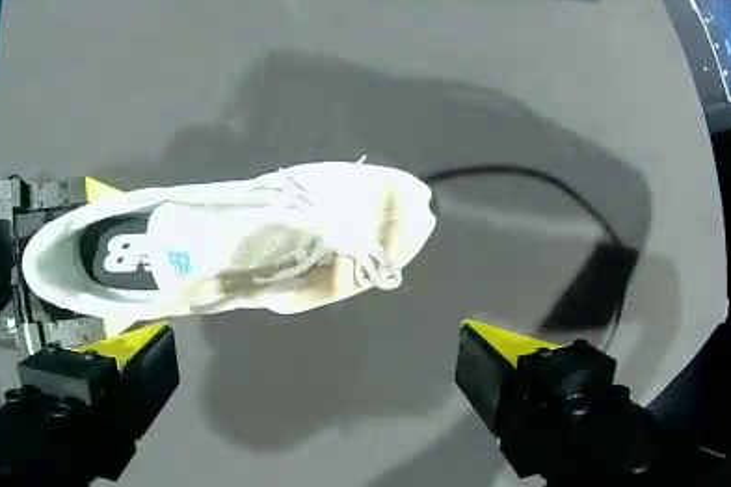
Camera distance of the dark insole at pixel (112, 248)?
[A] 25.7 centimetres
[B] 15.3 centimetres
[A] 25.7 centimetres
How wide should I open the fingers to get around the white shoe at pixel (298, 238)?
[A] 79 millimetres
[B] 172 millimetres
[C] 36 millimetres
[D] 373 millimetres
[A] 79 millimetres
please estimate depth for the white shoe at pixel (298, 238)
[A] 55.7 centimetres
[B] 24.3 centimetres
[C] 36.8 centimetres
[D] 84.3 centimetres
[B] 24.3 centimetres
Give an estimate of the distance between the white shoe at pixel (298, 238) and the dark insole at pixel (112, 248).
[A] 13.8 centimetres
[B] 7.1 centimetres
[A] 13.8 centimetres
